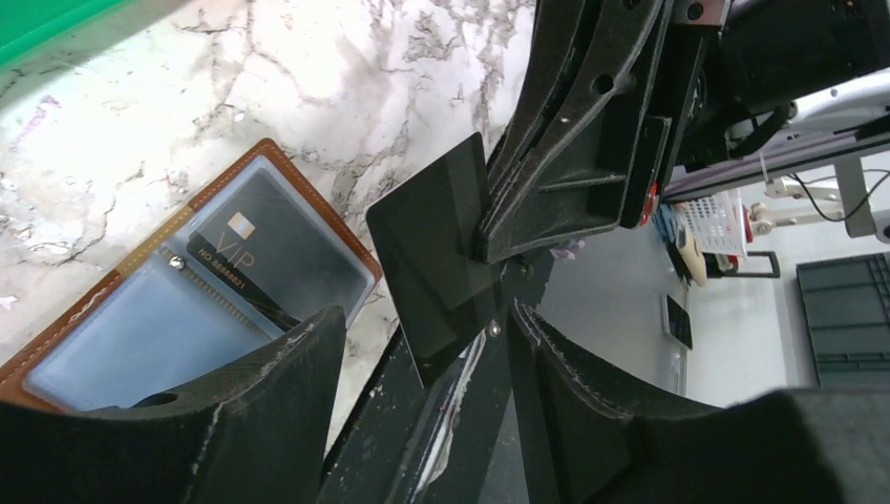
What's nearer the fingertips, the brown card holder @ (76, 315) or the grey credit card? Closest is the grey credit card.
